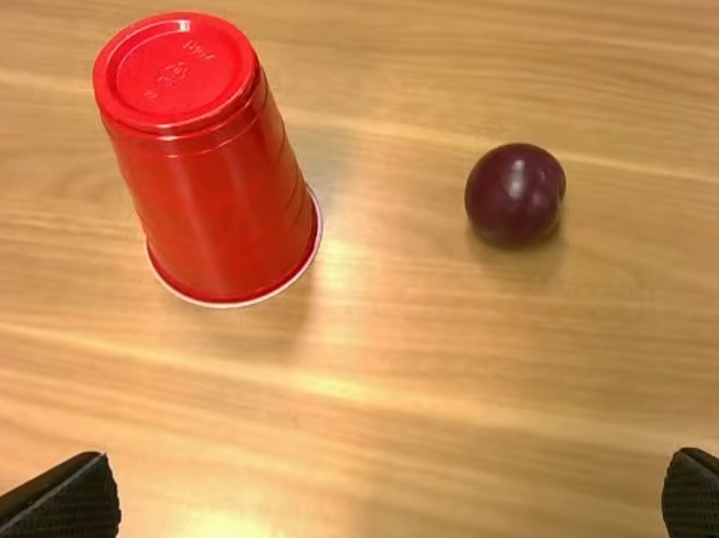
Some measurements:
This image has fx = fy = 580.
Q1. Guess how far the dark maroon ball seen at (513, 194) is from the lens. Use centimetres. Round it. Spell it out.
A1. twenty-eight centimetres

Q2. For my depth test, please say which of the spot at pixel (197, 83) and the spot at pixel (329, 449) is the farther object.
A2. the spot at pixel (329, 449)

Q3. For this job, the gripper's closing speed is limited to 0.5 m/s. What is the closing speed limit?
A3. 0.5 m/s

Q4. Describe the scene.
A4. A red plastic cup stands upside down on a light wood-grain surface, at the upper left. A shiny, dark purple round object sits to its right. Two black gripper fingertips show at the bottom corners.

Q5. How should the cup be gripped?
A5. Gently by its sides, without crushing it

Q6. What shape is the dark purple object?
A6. Round, like a ball

